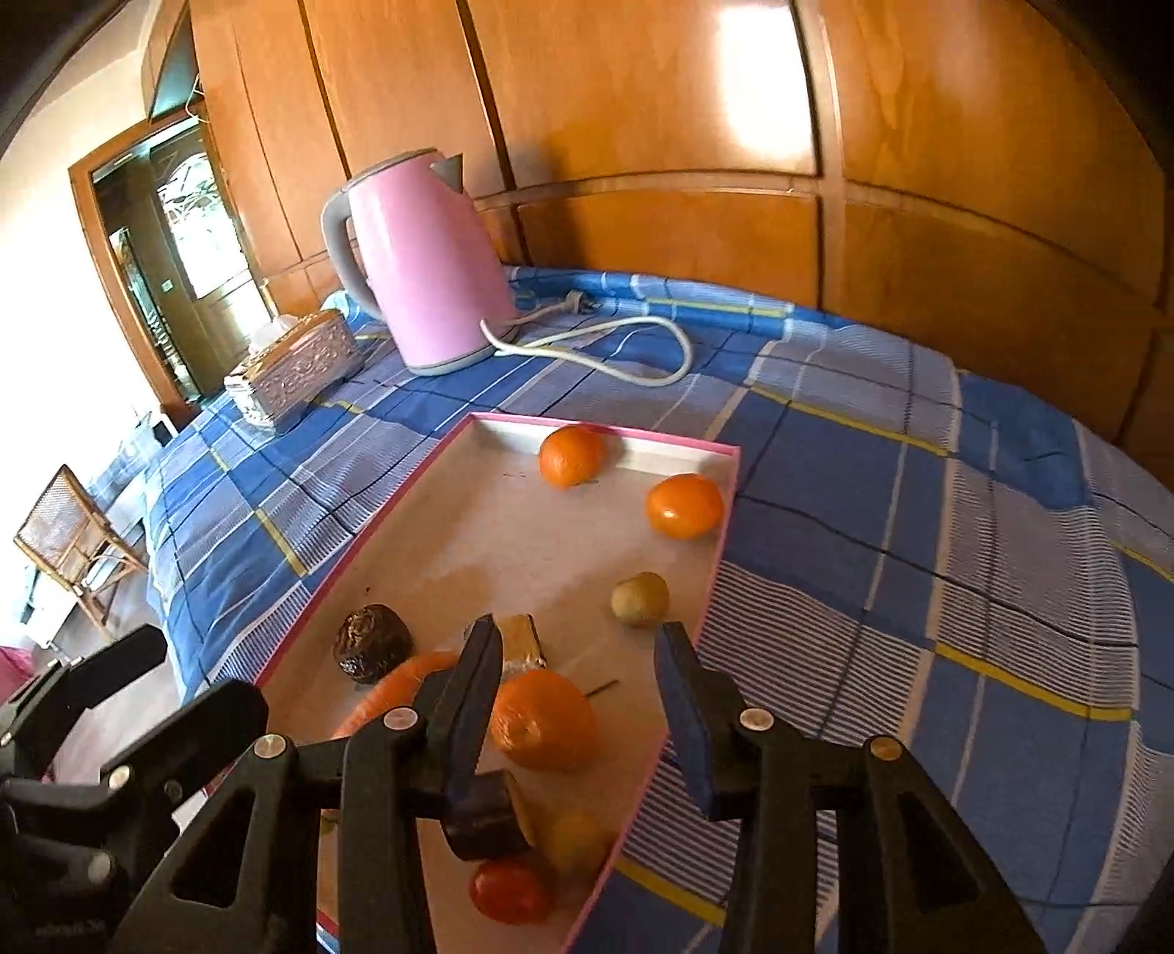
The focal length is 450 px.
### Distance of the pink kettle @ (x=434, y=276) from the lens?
Around 15.3 inches.

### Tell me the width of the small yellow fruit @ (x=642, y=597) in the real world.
Somewhere near 1.0 inches.

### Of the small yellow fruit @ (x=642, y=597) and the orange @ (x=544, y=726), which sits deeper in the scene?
I'd go with the small yellow fruit.

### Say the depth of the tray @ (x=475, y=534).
About 10.6 inches.

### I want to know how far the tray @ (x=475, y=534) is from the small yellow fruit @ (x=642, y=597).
roughly 4.7 inches

